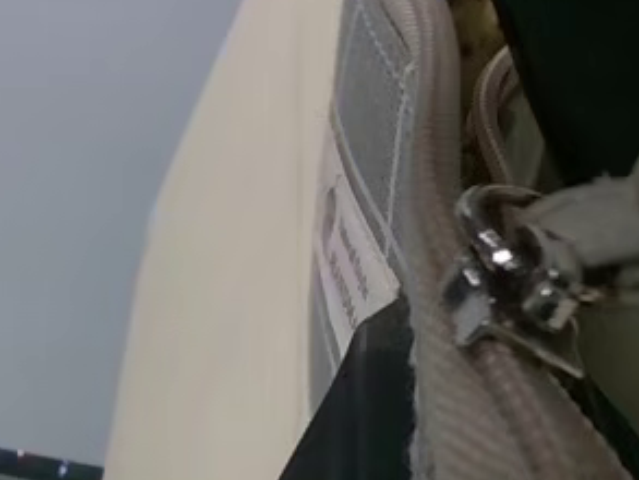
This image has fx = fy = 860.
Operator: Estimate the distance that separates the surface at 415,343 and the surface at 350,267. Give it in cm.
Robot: Somewhere around 4.9 centimetres.
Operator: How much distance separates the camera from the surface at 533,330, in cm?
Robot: The surface at 533,330 sits about 6.2 centimetres away.
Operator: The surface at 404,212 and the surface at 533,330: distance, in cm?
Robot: Roughly 2.3 centimetres in a straight line.
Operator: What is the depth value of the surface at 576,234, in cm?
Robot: 6.7 centimetres or so.
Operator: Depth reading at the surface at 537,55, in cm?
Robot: Somewhere near 9.4 centimetres.
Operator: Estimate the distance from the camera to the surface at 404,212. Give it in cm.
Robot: About 8.2 centimetres from the camera.
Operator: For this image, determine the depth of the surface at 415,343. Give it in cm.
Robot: It's 6.7 centimetres away.
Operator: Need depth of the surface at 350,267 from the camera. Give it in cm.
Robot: It's about 11.5 centimetres away.
